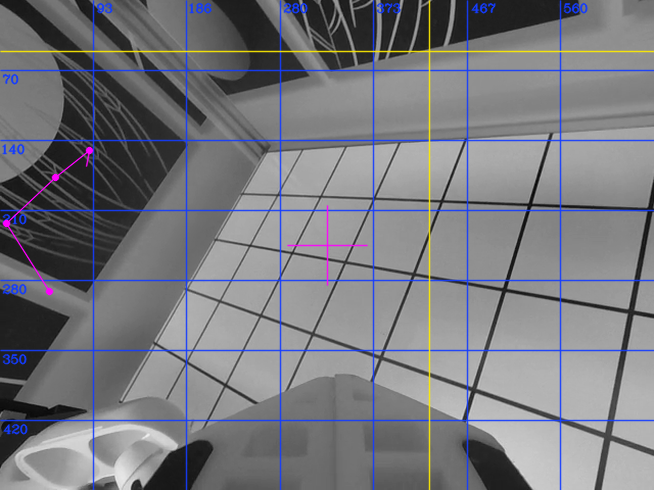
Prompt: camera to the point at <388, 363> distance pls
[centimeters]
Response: 41.6

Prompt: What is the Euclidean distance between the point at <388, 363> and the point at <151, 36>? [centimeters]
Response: 62.4

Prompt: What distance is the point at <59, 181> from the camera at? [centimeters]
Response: 59.9

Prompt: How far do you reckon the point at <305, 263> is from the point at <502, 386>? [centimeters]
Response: 29.8

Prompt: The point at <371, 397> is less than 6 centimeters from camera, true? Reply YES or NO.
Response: NO

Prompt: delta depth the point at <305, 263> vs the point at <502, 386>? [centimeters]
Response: 21.5

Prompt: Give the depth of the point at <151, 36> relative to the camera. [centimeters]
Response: 64.8

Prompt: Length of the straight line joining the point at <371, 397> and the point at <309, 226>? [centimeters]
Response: 52.5

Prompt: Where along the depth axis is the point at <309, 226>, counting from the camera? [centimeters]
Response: 59.8

